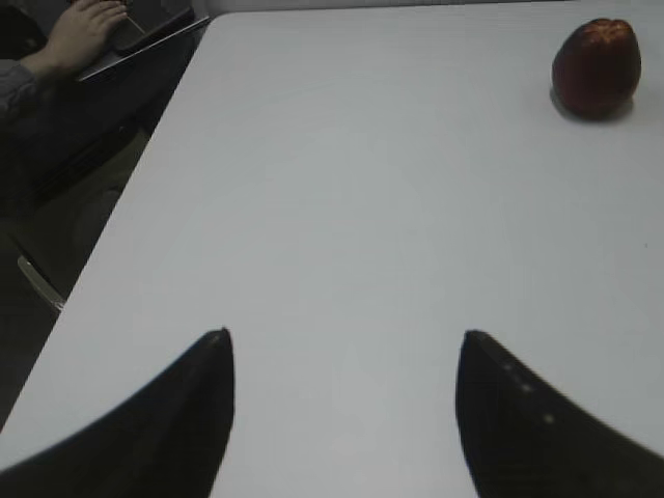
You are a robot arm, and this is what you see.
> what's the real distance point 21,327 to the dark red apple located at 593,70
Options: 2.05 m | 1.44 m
1.44 m
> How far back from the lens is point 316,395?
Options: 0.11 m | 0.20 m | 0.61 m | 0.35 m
0.35 m
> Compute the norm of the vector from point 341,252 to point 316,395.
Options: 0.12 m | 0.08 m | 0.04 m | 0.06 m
0.12 m
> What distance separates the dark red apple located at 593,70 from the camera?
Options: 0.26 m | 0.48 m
0.48 m
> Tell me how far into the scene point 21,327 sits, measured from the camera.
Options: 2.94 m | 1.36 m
1.36 m
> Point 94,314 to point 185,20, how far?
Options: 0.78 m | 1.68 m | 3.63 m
0.78 m
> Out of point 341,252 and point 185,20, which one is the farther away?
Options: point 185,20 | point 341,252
point 185,20
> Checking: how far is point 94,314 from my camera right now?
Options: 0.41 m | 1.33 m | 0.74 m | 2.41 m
0.41 m
